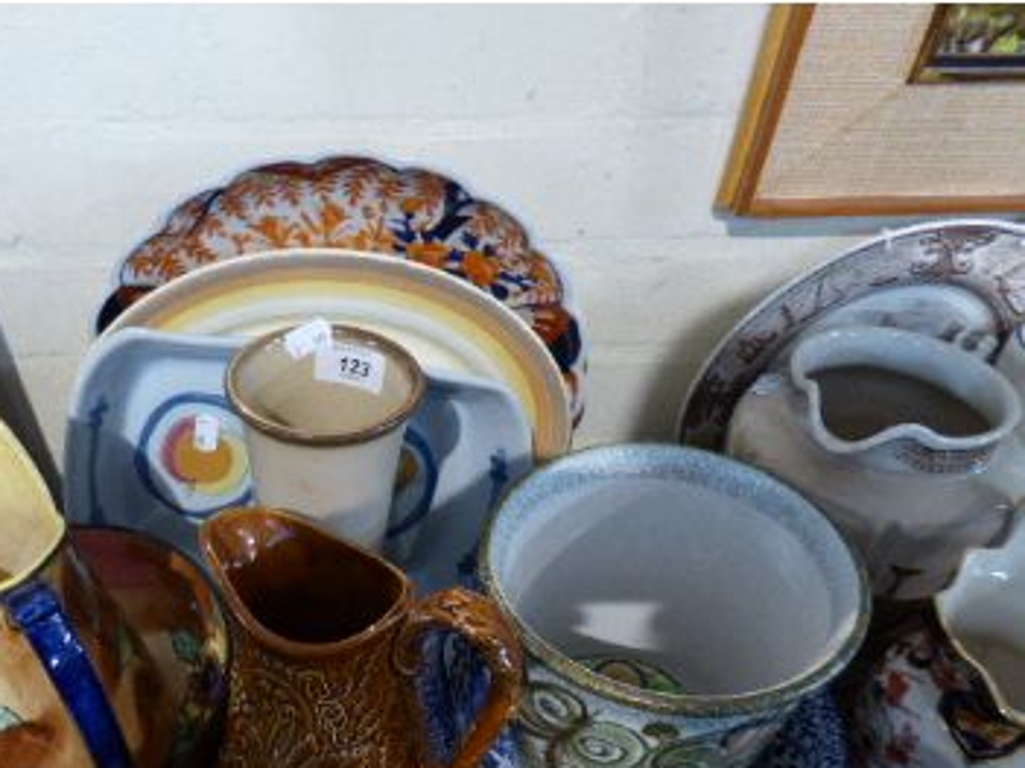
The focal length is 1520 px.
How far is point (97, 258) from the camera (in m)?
0.951
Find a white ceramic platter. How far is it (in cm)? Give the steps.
Location: (194, 480)
Endpoints: (71, 427), (515, 480)
Span in pixels = sqrt((515 - 71)^2 + (480 - 427)^2) = 447 px
Actual span: about 27.1 cm
Depth = focal length * actual span / span in pixels = 1520 * 27.1 / 447 = 92.2 cm
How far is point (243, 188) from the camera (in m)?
0.893
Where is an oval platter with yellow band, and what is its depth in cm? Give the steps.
Location: (375, 308)
Endpoints: (135, 302), (556, 366)
Span in pixels = sqrt((556 - 135)^2 + (366 - 302)^2) = 426 px
Actual span: about 24.7 cm
Depth = focal length * actual span / span in pixels = 1520 * 24.7 / 426 = 88.1 cm
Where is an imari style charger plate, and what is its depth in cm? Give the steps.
Location: (372, 229)
Endpoints: (173, 211), (559, 275)
Span in pixels = sqrt((559 - 173)^2 + (275 - 211)^2) = 391 px
Actual span: about 23.2 cm
Depth = focal length * actual span / span in pixels = 1520 * 23.2 / 391 = 90.2 cm
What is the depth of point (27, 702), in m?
0.745
